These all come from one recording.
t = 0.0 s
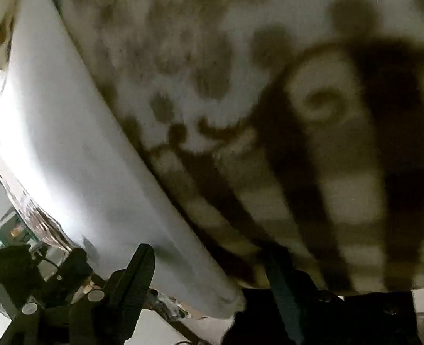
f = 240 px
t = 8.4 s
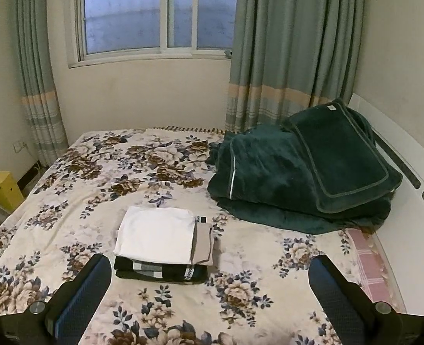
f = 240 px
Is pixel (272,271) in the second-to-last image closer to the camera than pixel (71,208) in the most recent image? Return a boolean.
true
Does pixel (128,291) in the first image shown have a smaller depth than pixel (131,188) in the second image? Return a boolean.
true
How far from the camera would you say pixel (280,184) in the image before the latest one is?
approx. 7.2 centimetres
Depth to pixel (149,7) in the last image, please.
approx. 150.5 centimetres
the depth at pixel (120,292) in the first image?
approx. 7.8 centimetres
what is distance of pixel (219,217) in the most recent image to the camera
approx. 100.0 centimetres
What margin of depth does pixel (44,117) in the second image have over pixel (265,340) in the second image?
approx. 122.4 centimetres
